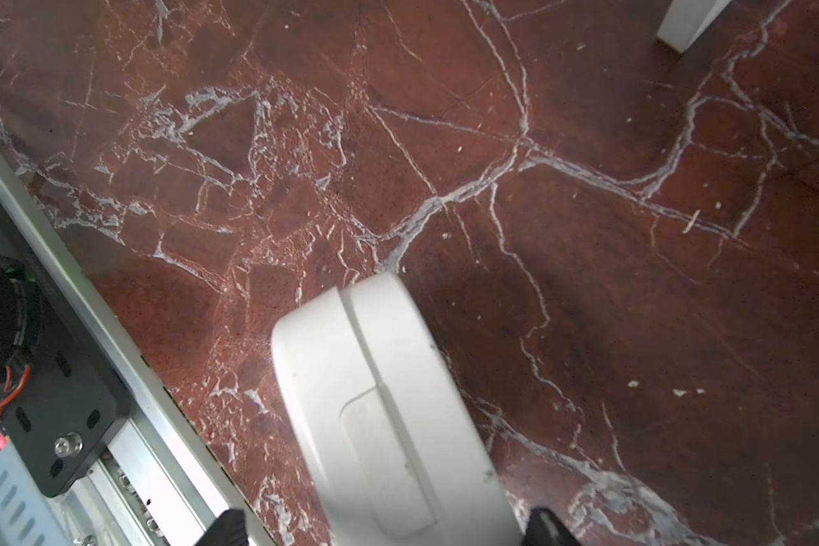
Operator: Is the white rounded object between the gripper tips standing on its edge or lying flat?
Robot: Standing on its edge
Operator: If I want the fingers aimed exactly at the point at [390, 413], how do I shift them without going forward? In cm, please. Just the number. Positive means right and down.
Robot: [0.1, -1.9]
Operator: How far in front of the tool tip does the point at [390, 413] sit along the approach axis, ignoring sideways offset? In cm, please. Just the number.
Robot: 1.4
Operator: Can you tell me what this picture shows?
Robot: A white rounded plastic object sits near dark gripper tips on a reddish-brown marble-patterned surface, with a metal rail and some black hardware at the left.
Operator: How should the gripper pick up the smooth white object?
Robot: Grip it gently across its two opposite sides
